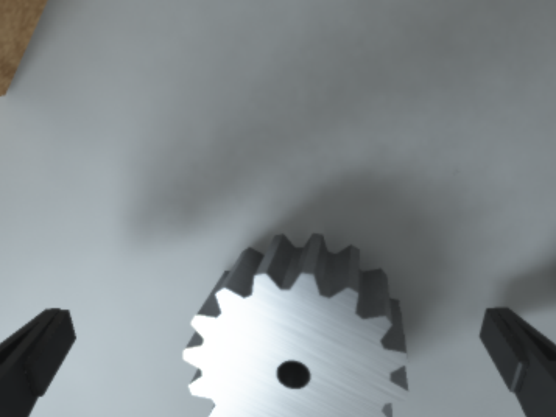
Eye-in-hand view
| viewer distance to the gear at (x=307, y=335) | 9.6 centimetres |
| the gear at (x=307, y=335) to the spot at pixel (x=436, y=392) dist | 4.9 centimetres |
| the spot at pixel (x=271, y=151) range from camera | 10.8 centimetres |
| the spot at pixel (x=77, y=13) observed depth | 10.6 centimetres |
| the spot at pixel (x=117, y=297) camera distance | 12.8 centimetres |
| depth to the spot at pixel (x=514, y=237) | 10.4 centimetres |
| camera range to the spot at pixel (x=436, y=392) | 12.1 centimetres |
